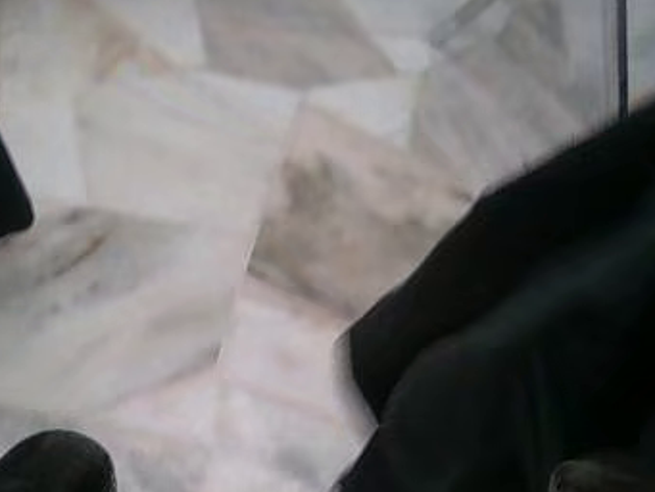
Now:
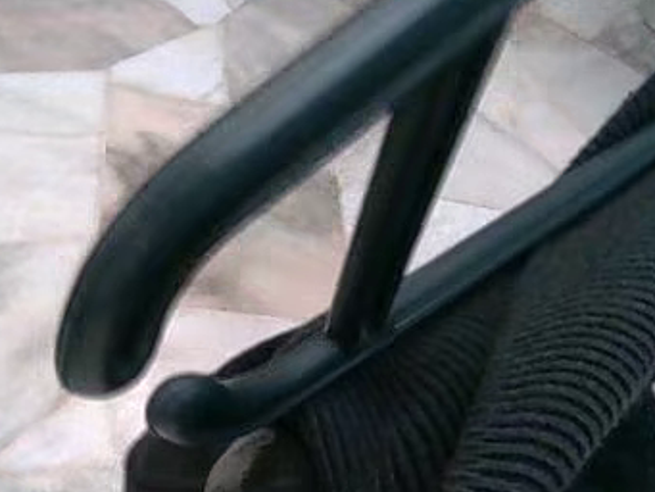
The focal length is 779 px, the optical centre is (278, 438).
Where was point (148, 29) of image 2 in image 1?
[351, 64]
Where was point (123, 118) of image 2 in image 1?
[307, 138]
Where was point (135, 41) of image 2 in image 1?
[336, 72]
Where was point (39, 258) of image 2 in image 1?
[196, 243]
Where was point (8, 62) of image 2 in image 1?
[217, 63]
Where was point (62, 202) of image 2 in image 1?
[230, 199]
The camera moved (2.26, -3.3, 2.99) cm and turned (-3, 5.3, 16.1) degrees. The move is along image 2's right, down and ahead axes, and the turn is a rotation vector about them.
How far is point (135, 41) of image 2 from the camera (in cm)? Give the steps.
In image 1: (336, 72)
Lens distortion: small
With the camera's turn undone = (336, 72) rotated by (3, -5.3, -16.1) degrees = (153, 28)
Parallax in x = 153 − 135 = 18 px
Pixels from centre = 153 − 278 = -125 px
Depth = (focal length × move right − pixels from centre × move ahead) / parallax = (779 × 2.26 − (-125) × 2.99) / 18 = (1760.54 − (-373.75)) / 18 = 2134.29 / 18 = 118.6 cm
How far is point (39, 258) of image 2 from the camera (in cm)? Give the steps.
In image 1: (196, 243)
Lens distortion: small
With the camera's turn undone = (196, 243) rotated by (3, -5.3, -16.1) degrees = (63, 238)
Parallax in x = 63 − 39 = 24 px
Pixels from centre = 63 − 278 = -215 px
Depth = (focal length × move right − pixels from centre × move ahead) / parallax = (779 × 2.26 − (-215) × 2.99) / 24 = (1760.54 − (-642.85)) / 24 = 2403.39 / 24 = 100.1 cm
